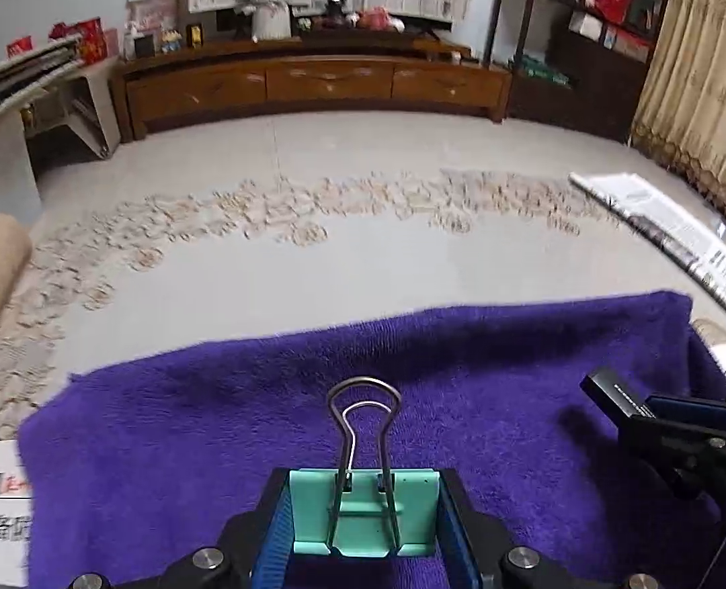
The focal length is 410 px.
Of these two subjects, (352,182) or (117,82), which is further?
(117,82)

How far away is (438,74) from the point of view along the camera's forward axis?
1764 mm

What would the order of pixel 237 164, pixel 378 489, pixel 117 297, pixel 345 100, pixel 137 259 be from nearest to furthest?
pixel 378 489 < pixel 117 297 < pixel 137 259 < pixel 237 164 < pixel 345 100

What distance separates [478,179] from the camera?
1.267 ft

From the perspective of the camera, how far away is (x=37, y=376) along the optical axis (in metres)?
0.185

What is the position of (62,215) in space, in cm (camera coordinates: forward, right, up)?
(115.8, -103.5, 33.5)

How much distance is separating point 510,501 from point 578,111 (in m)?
2.596

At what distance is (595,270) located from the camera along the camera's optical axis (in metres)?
0.295

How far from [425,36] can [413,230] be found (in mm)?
1915

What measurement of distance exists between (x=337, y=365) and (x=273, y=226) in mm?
157

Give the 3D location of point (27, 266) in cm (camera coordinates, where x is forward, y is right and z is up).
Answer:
(26.3, -27.7, 4.0)

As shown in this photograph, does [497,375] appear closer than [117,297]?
Yes

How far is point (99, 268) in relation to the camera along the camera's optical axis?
25.9 cm

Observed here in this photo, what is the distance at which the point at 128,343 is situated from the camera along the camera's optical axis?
208mm

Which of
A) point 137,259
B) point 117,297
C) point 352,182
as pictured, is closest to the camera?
point 117,297

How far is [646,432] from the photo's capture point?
5.33 inches

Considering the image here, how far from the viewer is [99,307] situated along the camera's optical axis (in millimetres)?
228

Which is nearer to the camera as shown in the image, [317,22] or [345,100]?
[317,22]

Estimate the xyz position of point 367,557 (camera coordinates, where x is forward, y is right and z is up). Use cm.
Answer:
(9.9, 0.1, -7.3)

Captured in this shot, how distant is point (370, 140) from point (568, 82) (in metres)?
1.402

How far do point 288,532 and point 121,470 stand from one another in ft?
0.265

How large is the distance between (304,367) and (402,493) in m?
0.080

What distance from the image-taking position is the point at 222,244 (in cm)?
27.9
